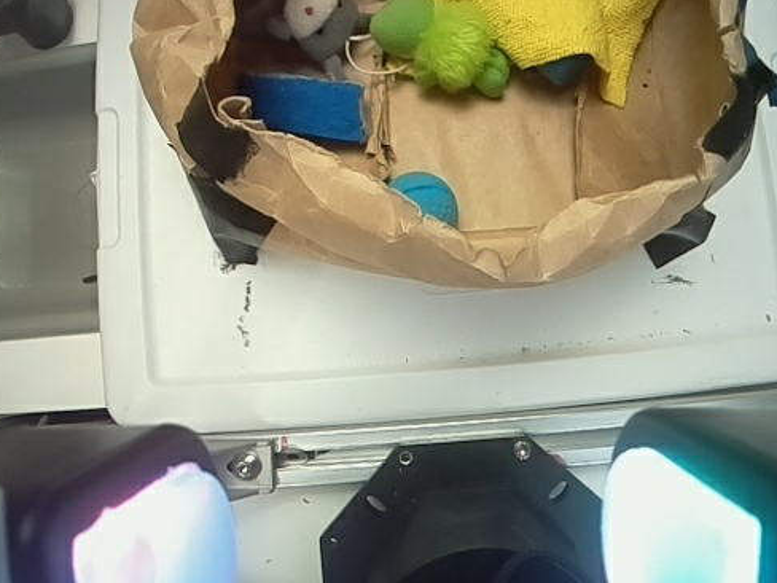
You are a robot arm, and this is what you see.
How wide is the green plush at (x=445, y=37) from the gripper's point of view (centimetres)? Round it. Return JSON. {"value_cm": 4}
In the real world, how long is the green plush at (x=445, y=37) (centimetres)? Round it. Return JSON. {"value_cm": 7}
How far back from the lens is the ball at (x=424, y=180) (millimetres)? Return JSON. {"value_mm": 258}
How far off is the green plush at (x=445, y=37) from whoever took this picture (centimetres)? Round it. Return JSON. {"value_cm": 26}
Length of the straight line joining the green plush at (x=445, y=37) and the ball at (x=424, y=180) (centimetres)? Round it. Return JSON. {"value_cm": 7}
